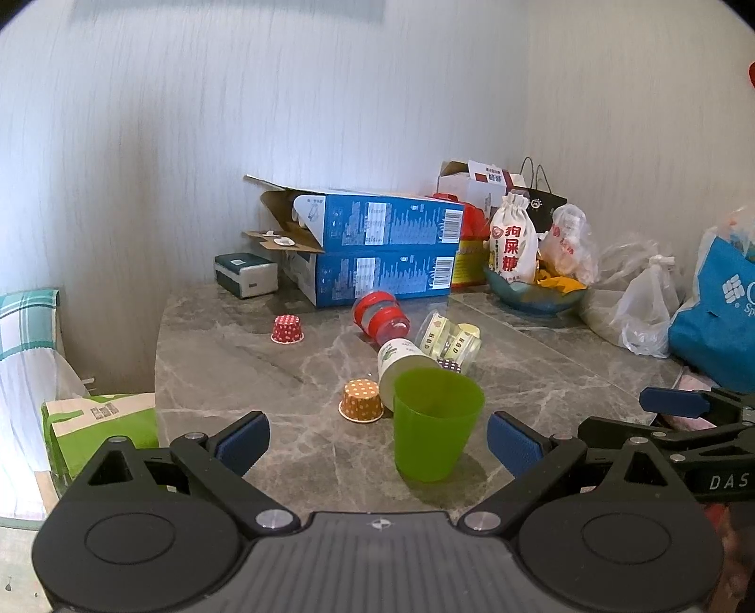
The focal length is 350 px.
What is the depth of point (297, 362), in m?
0.458
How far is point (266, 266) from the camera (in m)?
0.660
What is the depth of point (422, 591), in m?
0.042
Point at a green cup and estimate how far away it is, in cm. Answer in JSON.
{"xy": [436, 424], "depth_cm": 25.2}
